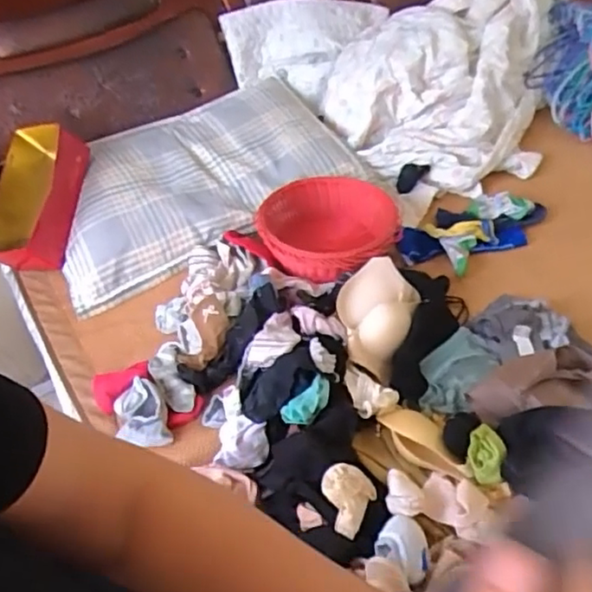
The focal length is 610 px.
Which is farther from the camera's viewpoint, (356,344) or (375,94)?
(375,94)

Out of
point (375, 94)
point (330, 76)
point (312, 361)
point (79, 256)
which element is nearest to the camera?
point (312, 361)

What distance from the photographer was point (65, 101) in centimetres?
140.4

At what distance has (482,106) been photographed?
1330mm

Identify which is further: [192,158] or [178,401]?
[192,158]

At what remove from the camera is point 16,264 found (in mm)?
1224

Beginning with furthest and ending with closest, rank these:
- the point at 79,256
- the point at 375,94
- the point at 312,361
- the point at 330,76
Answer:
1. the point at 330,76
2. the point at 375,94
3. the point at 79,256
4. the point at 312,361

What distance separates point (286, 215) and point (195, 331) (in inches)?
14.24

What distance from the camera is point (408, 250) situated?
1240 mm

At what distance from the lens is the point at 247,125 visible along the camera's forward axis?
1372 mm

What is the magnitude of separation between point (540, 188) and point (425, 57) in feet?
1.261

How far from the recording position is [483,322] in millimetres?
1072

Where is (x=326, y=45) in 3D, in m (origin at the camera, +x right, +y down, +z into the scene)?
(0.076, -0.622, 1.515)

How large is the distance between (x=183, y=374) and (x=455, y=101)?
2.802 ft

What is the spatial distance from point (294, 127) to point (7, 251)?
662 millimetres

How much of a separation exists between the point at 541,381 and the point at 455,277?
13.53 inches

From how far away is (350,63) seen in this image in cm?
144.2

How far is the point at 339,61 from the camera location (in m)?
1.466

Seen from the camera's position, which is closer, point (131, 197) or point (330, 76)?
point (131, 197)

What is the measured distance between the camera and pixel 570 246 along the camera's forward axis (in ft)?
4.047

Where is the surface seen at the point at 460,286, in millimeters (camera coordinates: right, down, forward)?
(328, -20, 1214)

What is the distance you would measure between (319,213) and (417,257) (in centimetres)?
23.9

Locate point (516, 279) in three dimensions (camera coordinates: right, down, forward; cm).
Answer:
(43.9, -3.2, 121.7)
